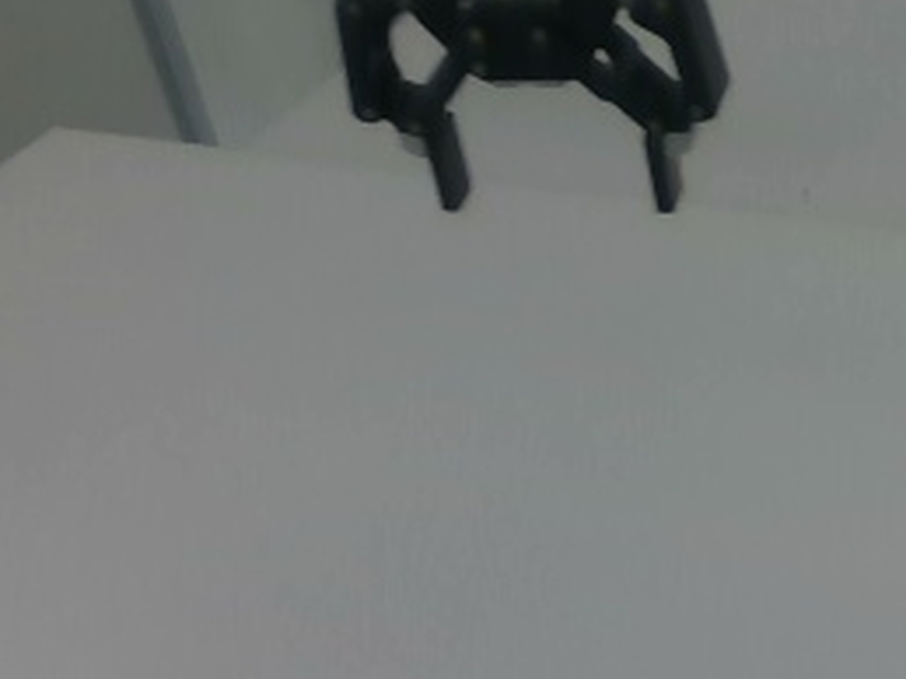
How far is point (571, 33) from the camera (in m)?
0.811
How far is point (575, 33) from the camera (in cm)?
81.1
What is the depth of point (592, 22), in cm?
80.6
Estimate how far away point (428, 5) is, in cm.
81.7
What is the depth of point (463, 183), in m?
0.887
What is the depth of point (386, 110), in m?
0.857
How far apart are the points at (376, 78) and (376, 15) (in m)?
0.026
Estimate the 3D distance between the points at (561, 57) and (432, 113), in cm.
6.7
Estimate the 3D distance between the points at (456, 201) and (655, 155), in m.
0.095
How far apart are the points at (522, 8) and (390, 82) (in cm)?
8.2
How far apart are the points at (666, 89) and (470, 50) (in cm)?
7.8
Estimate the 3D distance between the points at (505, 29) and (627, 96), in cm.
5.3
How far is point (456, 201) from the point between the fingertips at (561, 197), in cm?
4.4
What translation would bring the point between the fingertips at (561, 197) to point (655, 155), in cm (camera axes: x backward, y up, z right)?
3.7, 1.4, 4.0
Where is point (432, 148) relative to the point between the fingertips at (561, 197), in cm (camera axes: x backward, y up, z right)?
1.5, 1.9, -5.1
